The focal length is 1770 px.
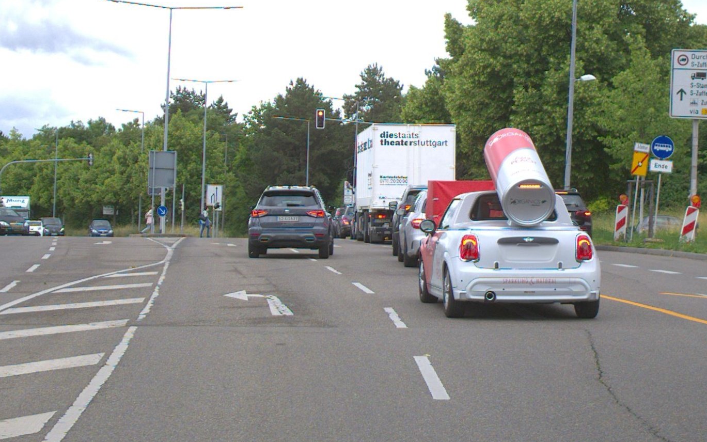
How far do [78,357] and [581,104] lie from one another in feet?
158

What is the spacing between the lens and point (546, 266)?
19170mm

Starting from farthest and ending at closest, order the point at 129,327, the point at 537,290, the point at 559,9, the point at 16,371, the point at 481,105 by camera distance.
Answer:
the point at 481,105 → the point at 559,9 → the point at 537,290 → the point at 129,327 → the point at 16,371

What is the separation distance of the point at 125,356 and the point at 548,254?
6144mm

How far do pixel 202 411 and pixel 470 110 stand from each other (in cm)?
5577

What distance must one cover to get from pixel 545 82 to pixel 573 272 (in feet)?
145

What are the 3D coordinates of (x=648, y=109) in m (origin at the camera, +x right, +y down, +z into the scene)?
(8.71, -3.28, 52.12)

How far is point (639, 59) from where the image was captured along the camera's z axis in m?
61.9

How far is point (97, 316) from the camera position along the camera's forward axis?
18.9 metres

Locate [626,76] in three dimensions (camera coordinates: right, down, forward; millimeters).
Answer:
(9607, -5053, 62394)

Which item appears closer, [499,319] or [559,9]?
[499,319]

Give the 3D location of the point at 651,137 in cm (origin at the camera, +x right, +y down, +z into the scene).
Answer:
(871, -243, 5176)

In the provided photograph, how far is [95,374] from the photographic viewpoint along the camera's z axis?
1329 cm

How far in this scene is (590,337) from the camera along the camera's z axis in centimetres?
1723

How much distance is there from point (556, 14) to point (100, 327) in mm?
46525

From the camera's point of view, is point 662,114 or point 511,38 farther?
point 511,38

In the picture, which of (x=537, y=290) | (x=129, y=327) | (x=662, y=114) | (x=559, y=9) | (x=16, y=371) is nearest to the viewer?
(x=16, y=371)

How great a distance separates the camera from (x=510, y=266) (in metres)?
19.1

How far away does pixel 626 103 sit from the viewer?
53.6 m

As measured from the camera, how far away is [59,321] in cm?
1803

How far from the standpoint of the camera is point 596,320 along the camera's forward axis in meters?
19.3

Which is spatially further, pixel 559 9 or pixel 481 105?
pixel 481 105

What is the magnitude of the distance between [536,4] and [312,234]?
31.1 m
